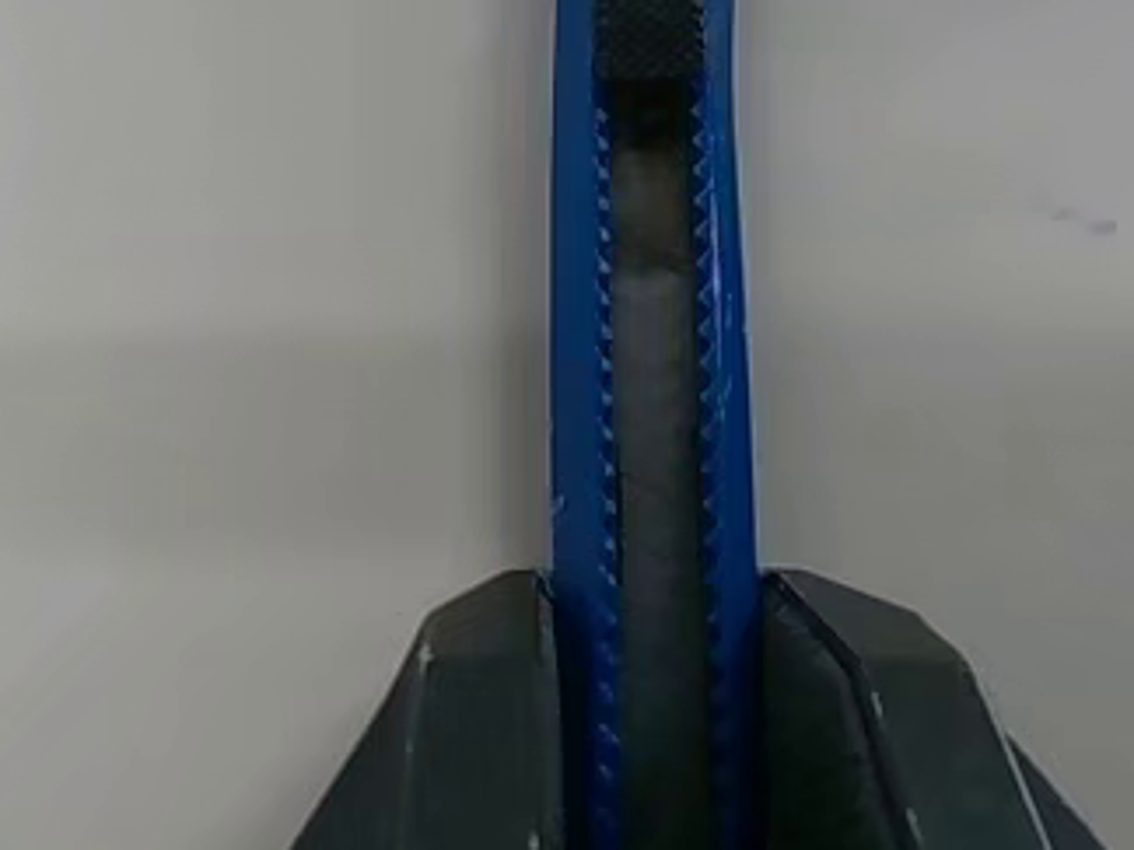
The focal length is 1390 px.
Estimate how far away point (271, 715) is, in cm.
10.1
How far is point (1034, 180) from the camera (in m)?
0.109
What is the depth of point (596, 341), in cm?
9.8
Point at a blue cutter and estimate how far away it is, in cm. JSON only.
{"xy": [656, 393], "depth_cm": 9.7}
